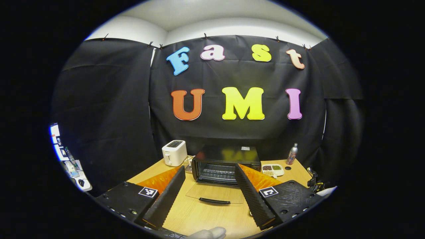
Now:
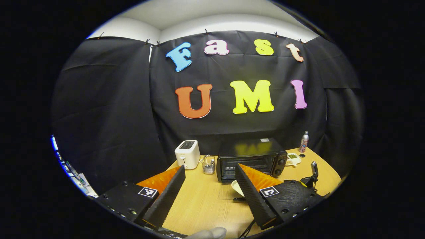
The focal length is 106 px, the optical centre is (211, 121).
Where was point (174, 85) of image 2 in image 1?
[170, 88]
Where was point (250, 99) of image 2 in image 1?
[240, 106]
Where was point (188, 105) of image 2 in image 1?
[181, 107]
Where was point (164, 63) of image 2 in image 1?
[164, 66]
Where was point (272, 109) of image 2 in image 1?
[262, 117]
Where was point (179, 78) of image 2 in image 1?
[175, 81]
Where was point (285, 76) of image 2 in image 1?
[281, 84]
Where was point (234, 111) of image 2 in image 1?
[223, 117]
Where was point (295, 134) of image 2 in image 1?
[285, 145]
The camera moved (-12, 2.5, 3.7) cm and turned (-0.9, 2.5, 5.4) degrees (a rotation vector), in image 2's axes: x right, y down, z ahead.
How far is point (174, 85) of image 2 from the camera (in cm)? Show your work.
In image 1: (170, 88)
Lens distortion: too large to triangulate
Depth ≈ 79.6 cm
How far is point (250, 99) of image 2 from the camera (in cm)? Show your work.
In image 1: (240, 106)
Lens distortion: too large to triangulate
Depth ≈ 73.7 cm
